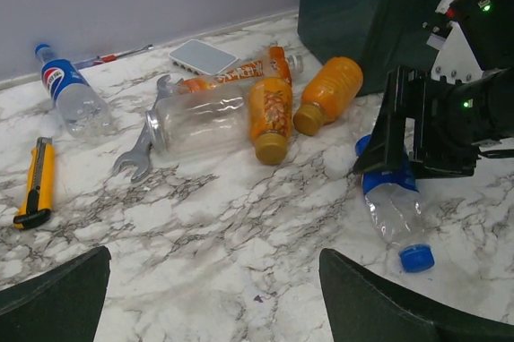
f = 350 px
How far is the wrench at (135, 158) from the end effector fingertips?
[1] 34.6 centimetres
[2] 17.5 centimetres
[1] 34.6 centimetres
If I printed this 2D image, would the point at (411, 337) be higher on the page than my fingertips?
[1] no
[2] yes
[1] no
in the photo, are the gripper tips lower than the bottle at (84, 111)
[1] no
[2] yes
[2] yes
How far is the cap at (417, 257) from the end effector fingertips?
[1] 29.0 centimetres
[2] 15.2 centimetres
[1] 29.0 centimetres
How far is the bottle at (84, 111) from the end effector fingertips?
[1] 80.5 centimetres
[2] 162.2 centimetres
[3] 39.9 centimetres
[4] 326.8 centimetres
[3] 39.9 centimetres
